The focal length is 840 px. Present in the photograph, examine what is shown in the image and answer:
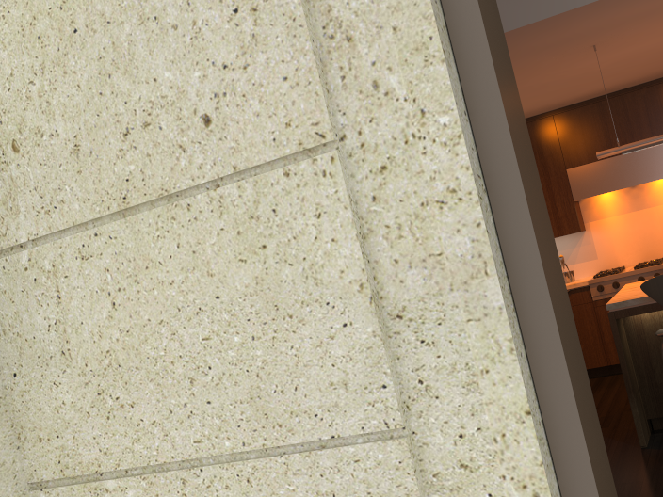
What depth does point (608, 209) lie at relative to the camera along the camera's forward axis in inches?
323

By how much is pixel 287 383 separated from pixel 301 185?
1.24ft

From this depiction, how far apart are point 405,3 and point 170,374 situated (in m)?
0.87

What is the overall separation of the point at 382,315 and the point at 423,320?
8 centimetres

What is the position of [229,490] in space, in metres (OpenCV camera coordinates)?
(-0.21, 0.49, 1.68)

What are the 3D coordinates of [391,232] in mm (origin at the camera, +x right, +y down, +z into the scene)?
(108, -28, 1506)

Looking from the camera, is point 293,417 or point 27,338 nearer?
point 293,417

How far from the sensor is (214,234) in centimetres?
165

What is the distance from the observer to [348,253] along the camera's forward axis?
4.99 ft

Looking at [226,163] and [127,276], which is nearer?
[226,163]

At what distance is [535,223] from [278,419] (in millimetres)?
614

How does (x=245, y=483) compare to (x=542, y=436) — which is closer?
(x=542, y=436)

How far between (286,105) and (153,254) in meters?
0.43

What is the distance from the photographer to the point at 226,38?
1.61 m

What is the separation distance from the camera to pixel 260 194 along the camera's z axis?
160 centimetres

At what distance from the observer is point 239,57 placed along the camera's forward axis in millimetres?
1597

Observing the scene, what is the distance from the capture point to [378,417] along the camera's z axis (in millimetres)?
1515

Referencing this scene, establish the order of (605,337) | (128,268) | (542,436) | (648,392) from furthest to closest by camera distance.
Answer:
(605,337)
(648,392)
(128,268)
(542,436)

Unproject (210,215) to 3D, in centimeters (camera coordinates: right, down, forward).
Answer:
(-24, -7, 165)

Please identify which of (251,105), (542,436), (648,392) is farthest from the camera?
(648,392)

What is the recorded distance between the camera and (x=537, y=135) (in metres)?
8.15

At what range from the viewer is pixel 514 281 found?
1460 mm

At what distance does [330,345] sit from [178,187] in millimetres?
448
